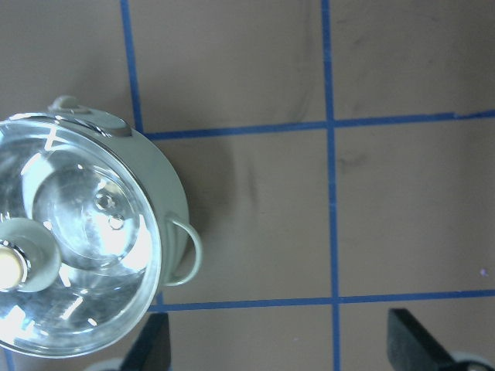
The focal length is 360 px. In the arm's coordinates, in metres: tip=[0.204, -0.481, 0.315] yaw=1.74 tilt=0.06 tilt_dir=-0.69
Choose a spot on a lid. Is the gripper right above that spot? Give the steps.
Lid: at (81, 250)
Spot straight below the gripper: (270, 197)
Error right in the image: about -0.219 m
Error up in the image: about -0.048 m
Image right, in the arm's axes = (cos(yaw), sin(yaw)) = (cos(1.74), sin(1.74)) = (-0.168, 0.986)
Image up, in the arm's axes = (-sin(yaw), cos(yaw)) = (-0.986, -0.168)
Move = error right * image right + error up * image up = -0.219 * (-0.168, 0.986) + (-0.048) * (-0.986, -0.168) = (0.084, -0.208) m
New position = tip + move = (0.204, -0.481) + (0.084, -0.208) = (0.288, -0.689) m
Distance to move = sqrt(0.084^2 + (-0.208)^2) = 0.224 m
Lined up (within 0.02 m)? 0.224 >= 0.02, so no
